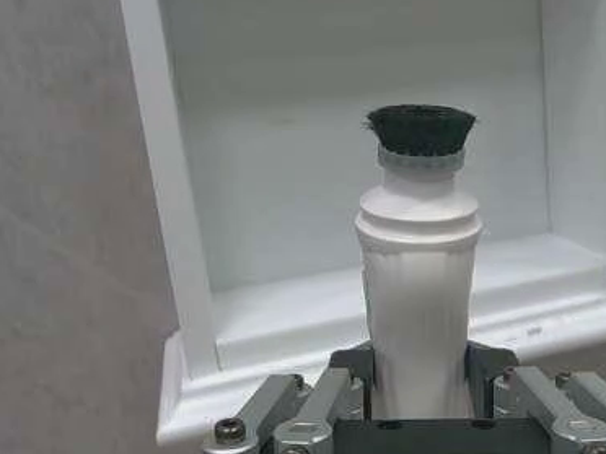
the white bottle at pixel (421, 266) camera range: 19 centimetres
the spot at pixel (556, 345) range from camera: 38 centimetres
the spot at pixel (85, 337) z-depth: 46 centimetres
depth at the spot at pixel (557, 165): 46 centimetres
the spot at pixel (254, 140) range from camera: 45 centimetres
